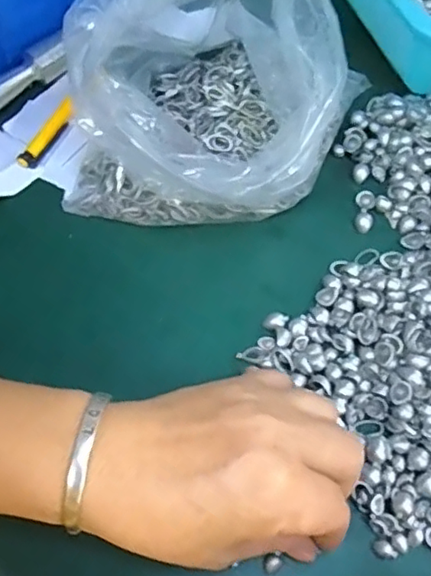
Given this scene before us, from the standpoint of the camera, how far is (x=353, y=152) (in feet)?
1.230

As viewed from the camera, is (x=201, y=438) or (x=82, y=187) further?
(x=82, y=187)

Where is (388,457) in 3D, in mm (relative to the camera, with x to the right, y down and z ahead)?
(85, 83, 294)

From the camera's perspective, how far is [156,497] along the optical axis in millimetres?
217

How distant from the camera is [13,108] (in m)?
0.384

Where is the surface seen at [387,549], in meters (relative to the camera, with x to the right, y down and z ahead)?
(0.080, 0.122, 0.277)

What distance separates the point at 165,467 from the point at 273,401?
5.4 cm

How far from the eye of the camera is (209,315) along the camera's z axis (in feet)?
1.088

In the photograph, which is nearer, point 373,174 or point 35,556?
point 35,556

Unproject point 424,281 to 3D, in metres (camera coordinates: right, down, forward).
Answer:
(0.113, -0.004, 0.327)

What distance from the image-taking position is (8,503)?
22.6 cm

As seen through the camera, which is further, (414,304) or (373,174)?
(373,174)

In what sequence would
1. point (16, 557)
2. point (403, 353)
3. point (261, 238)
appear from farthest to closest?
point (261, 238) → point (403, 353) → point (16, 557)

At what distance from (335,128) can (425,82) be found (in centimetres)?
6.6

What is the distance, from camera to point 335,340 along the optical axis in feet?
1.050

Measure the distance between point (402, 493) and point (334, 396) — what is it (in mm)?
55

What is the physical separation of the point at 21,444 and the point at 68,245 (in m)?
0.148

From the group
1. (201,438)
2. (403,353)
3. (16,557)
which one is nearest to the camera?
(201,438)

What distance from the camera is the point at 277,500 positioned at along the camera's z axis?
21.5cm

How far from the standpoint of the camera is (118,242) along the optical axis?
350mm

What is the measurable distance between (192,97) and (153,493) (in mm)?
247

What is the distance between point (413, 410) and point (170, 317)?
0.136 meters

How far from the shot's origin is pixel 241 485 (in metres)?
0.215
